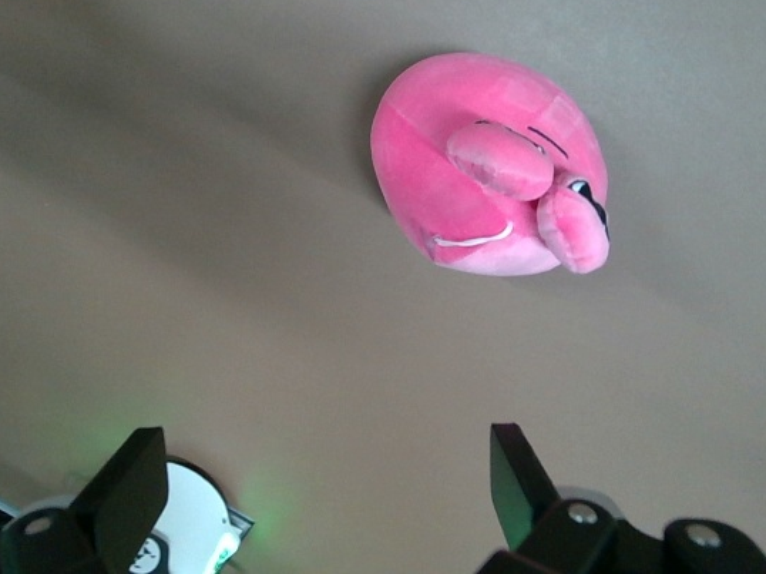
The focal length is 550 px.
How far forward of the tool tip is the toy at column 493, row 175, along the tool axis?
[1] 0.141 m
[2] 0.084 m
[1] 0.141 m
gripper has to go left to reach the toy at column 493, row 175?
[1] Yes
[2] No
[2] No
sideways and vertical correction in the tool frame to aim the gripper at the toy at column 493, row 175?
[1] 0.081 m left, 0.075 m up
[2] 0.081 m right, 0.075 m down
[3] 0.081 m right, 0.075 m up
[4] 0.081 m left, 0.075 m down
[3] 0.081 m right, 0.075 m up
